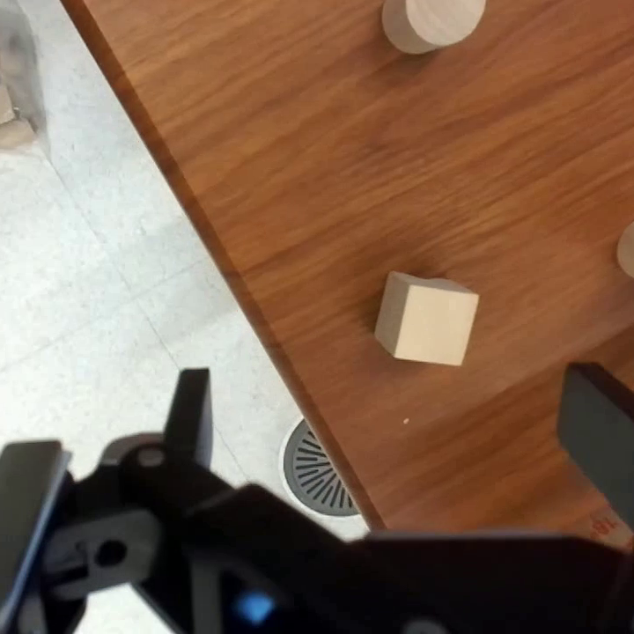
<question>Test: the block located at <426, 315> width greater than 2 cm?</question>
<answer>yes</answer>
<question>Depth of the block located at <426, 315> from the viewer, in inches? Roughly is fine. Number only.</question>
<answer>10</answer>
